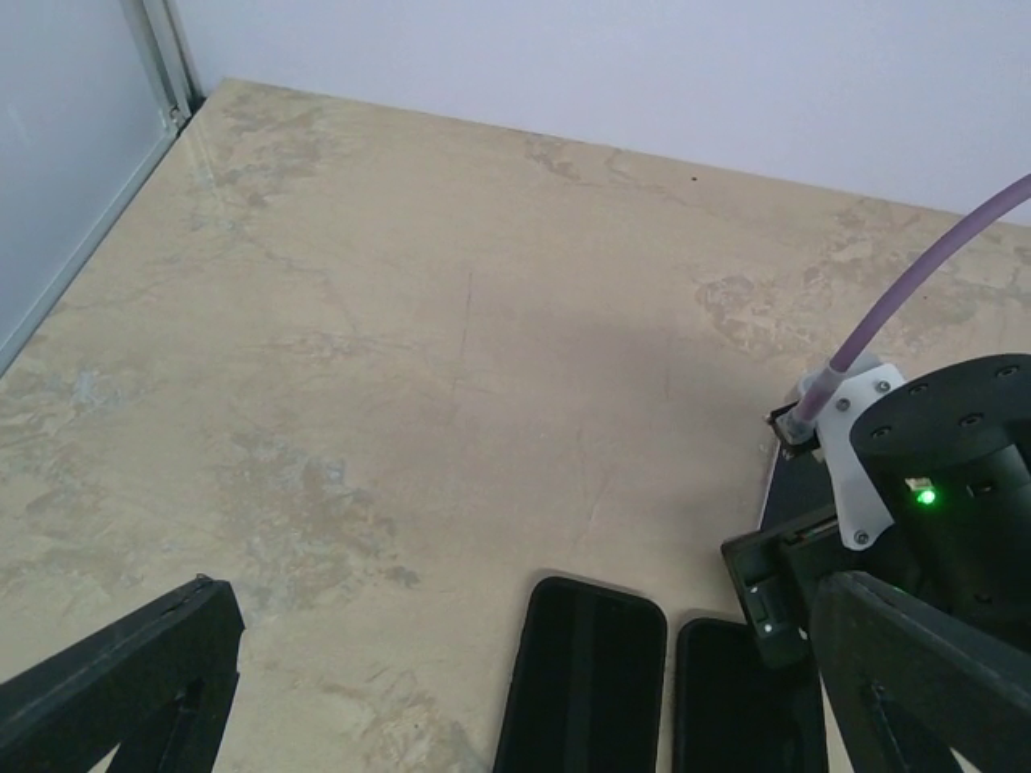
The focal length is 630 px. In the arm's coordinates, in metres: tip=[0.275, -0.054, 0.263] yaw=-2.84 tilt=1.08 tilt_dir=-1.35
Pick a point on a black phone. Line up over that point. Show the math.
Black phone: at (585, 693)
Going straight down, the gripper lands at: (450, 769)
Gap right in the picture ≈ 0.065 m
Gap up in the picture ≈ 0.033 m
Picture right, in the arm's axes = (cos(yaw), sin(yaw)) = (cos(-2.84), sin(-2.84)) = (-0.955, -0.297)
Picture up, in the arm's axes = (-sin(yaw), cos(yaw)) = (0.297, -0.955)
Move = gap right * picture right + gap up * picture up = 0.065 * (-0.955, -0.297) + 0.033 * (0.297, -0.955) = (-0.052, -0.051) m
New position = tip + move = (0.275, -0.054) + (-0.052, -0.051) = (0.223, -0.105) m
Distance to move = sqrt((-0.052)^2 + (-0.051)^2) = 0.073 m
Lined up before the move (within 0.02 m)? 0.073 >= 0.02, so no
